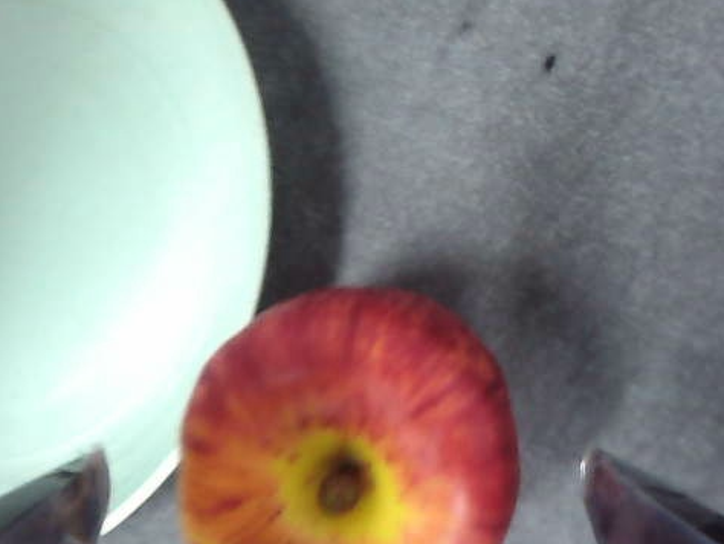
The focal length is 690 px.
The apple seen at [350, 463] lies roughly 0.012 m from the fingertips.
